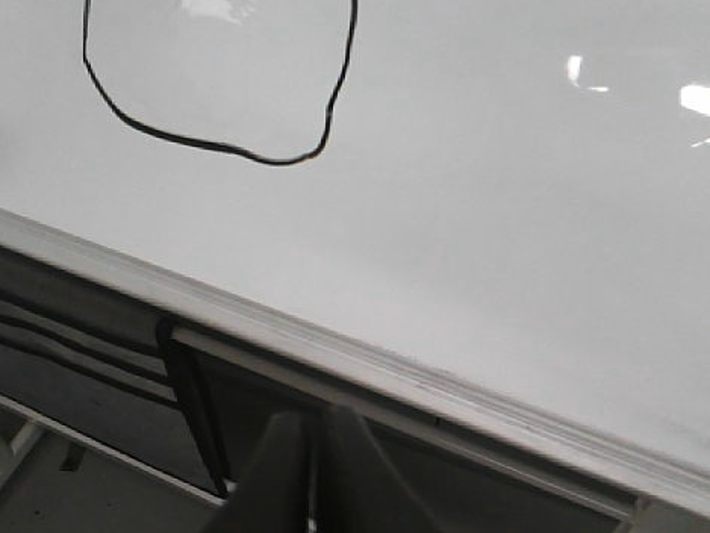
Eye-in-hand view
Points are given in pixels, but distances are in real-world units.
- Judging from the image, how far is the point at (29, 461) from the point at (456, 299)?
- 109.3 cm
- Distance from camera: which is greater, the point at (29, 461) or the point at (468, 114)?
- the point at (29, 461)
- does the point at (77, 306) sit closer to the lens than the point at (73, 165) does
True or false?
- false
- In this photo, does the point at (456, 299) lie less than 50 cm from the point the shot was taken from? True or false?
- true
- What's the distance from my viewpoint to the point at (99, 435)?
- 74.1 cm
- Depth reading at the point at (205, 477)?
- 69.3 cm
